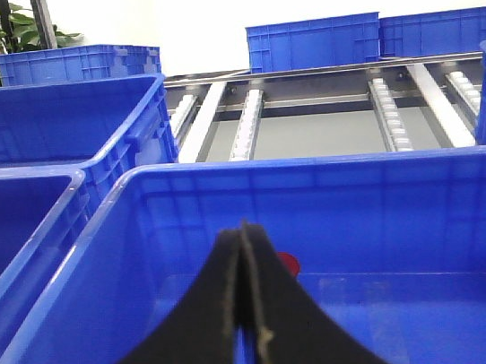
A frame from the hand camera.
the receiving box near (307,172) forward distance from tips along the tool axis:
0.330 metres
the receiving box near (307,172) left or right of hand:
right
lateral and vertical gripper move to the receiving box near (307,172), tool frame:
right 0.074 metres, then down 0.127 metres
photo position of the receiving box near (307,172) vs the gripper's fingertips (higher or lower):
higher
